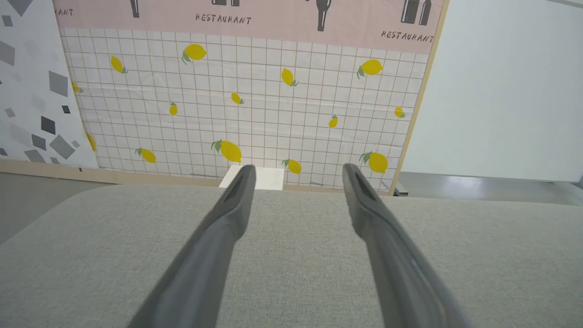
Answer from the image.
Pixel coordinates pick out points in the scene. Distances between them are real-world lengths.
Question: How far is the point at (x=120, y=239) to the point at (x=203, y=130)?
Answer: approx. 0.620 m

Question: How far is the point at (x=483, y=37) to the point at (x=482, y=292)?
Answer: approx. 1.042 m

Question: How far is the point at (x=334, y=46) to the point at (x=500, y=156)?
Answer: approx. 1.025 m

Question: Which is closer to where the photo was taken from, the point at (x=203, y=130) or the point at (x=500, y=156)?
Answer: the point at (x=203, y=130)

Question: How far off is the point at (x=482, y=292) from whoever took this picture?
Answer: approx. 0.223 m

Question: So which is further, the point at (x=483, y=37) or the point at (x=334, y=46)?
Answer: the point at (x=483, y=37)

